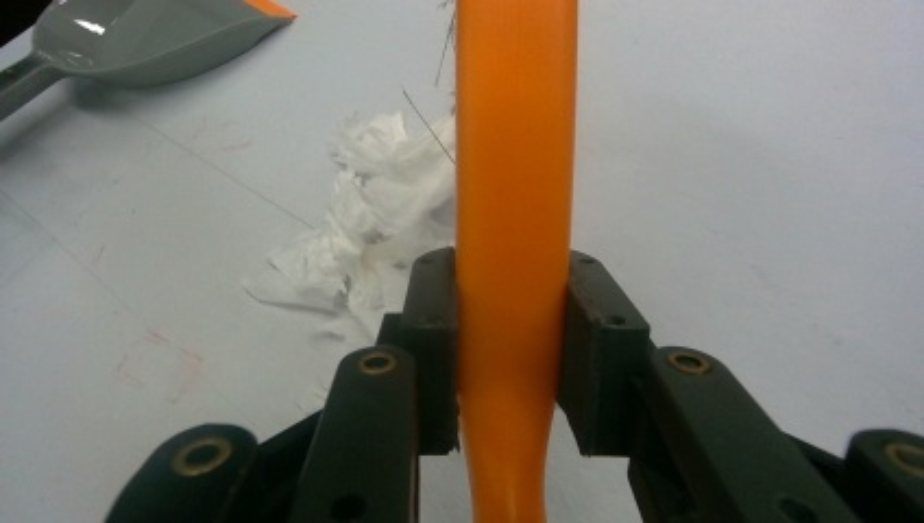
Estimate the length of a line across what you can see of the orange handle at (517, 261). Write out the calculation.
Actual size: about 2.1 cm
Endpoints: (458, 261), (567, 261)
Size in pixels = 567 - 458 = 109 px
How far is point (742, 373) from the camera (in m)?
0.185
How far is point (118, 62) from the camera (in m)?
0.367
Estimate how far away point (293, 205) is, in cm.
26.7
